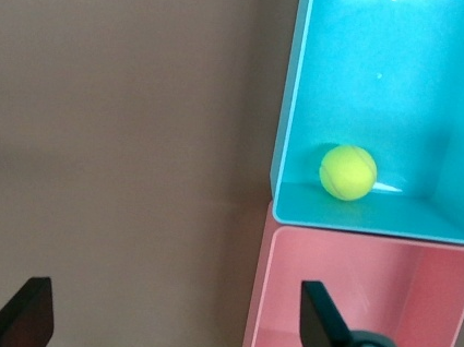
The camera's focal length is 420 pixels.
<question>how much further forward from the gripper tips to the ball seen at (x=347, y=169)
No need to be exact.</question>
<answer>The ball seen at (x=347, y=169) is 0.33 meters ahead.</answer>
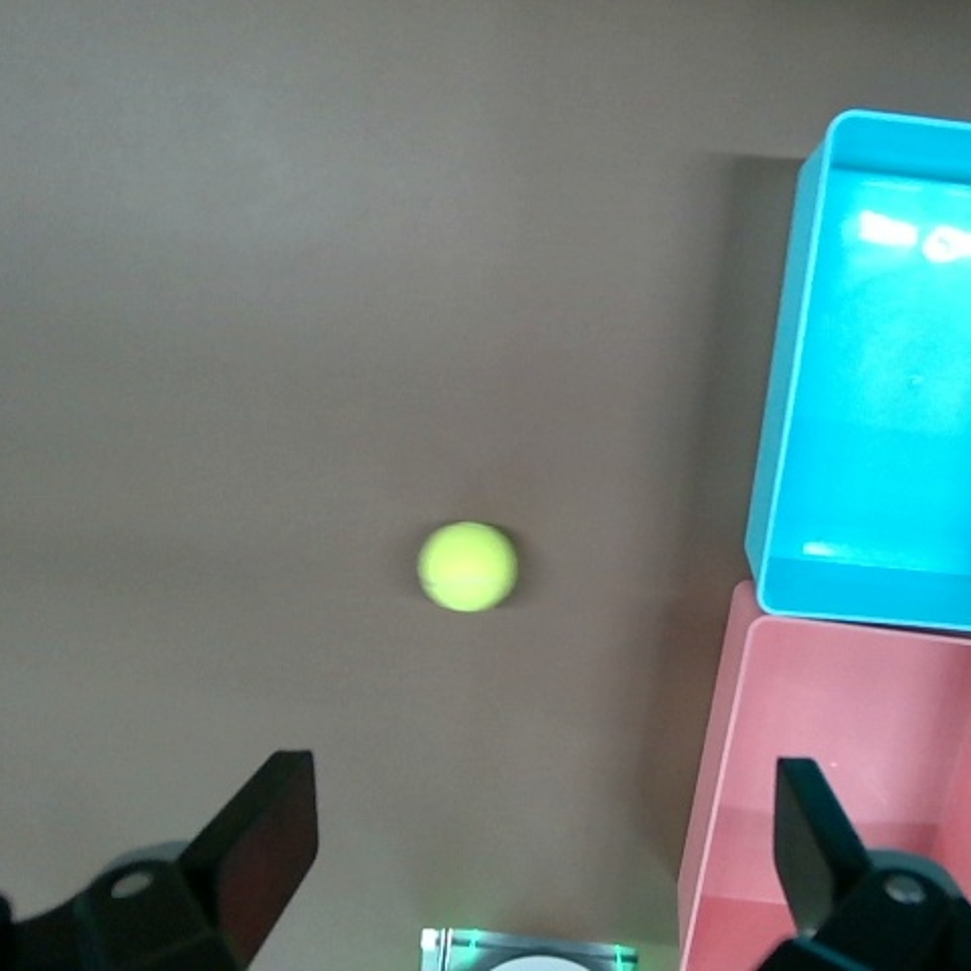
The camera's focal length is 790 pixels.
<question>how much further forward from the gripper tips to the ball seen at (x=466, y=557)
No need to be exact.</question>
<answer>The ball seen at (x=466, y=557) is 0.42 meters ahead.</answer>
